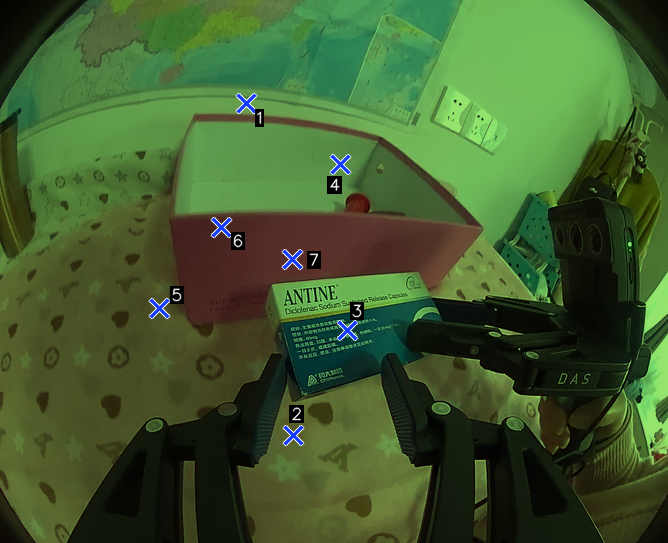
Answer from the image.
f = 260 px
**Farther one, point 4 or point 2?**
Of point 4 and point 2, the one with the larger depth is point 4.

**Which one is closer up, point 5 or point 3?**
Out of point 5 and point 3, closest to the camera is point 3.

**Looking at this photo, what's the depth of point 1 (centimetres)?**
The camera is separated from point 1 by 26.6 cm.

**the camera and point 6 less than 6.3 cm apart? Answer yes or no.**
no

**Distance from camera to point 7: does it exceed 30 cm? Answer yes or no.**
no

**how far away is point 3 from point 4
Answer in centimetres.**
As the crow flies, point 4 to point 3 is 32.1 cm.

